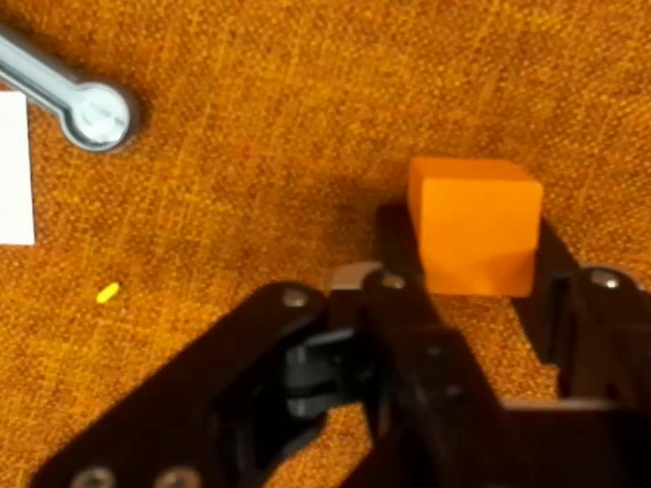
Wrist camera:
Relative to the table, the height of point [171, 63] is 0 inches.
